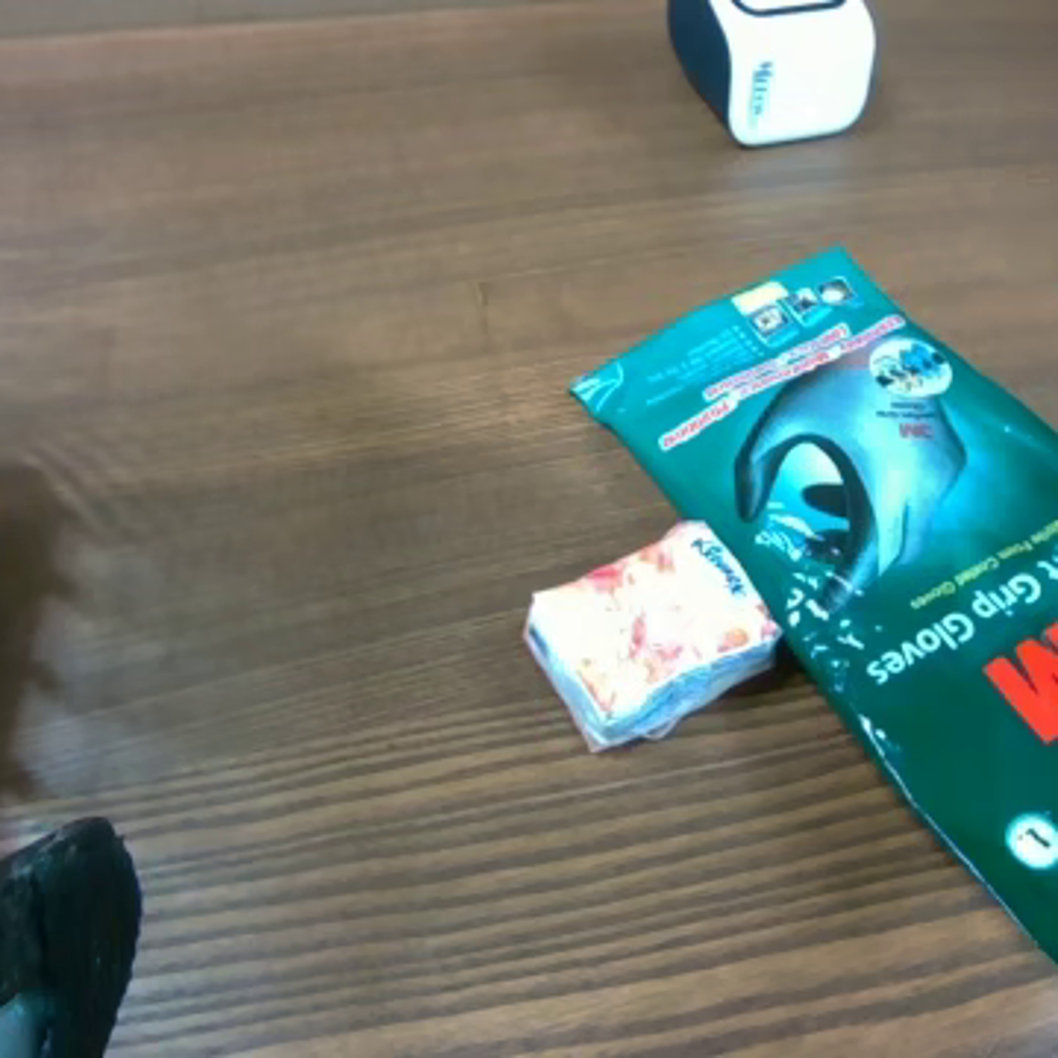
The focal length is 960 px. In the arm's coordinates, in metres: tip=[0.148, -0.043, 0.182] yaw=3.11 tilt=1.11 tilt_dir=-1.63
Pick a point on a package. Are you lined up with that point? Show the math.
Package: pixel (650, 633)
Going straight down, the gripper lands: below the picture
Error right in the picture ≈ 0.017 m
Error up in the picture ≈ 0.129 m
Picture right, in the arm's axes = (cos(yaw), sin(yaw)) = (cos(3.11), sin(3.11)) = (-1.000, 0.032)
Picture up, in the arm's axes = (-sin(yaw), cos(yaw)) = (-0.032, -1.000)
Move = error right × picture right + error up × picture up = 0.017 × (-1.000, 0.032) + 0.129 × (-0.032, -1.000) = (-0.021, -0.128) m
New position = tip + move = (0.148, -0.043) + (-0.021, -0.128) = (0.127, -0.171) m
Length of the move = √((-0.021)² + (-0.128)²) = 0.130 m
Lined up (within 0.02 m)? 0.130 ≥ 0.02, so no
